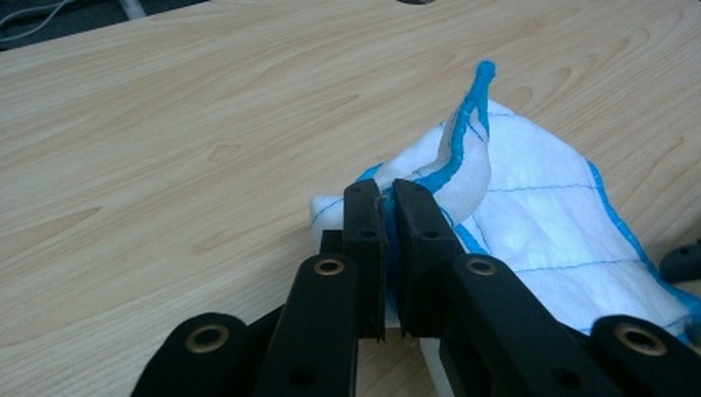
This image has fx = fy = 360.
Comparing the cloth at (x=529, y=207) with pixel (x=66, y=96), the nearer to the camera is the cloth at (x=529, y=207).
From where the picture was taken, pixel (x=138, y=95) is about two hundred fifty-five millimetres away.
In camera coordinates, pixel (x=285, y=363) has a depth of fifty millimetres.
